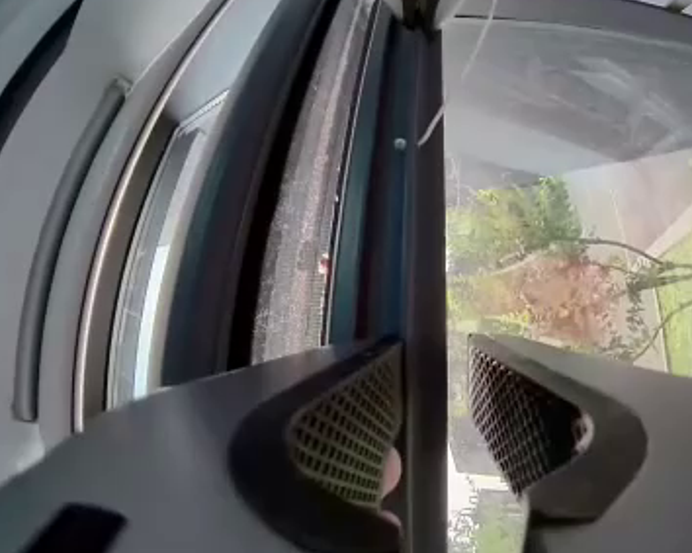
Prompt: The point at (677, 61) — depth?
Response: 17.9 centimeters

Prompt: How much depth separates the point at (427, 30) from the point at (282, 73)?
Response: 5.2 centimeters

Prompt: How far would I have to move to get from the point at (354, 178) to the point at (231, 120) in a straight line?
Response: 10.1 centimeters

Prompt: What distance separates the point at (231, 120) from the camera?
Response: 17.4 centimeters

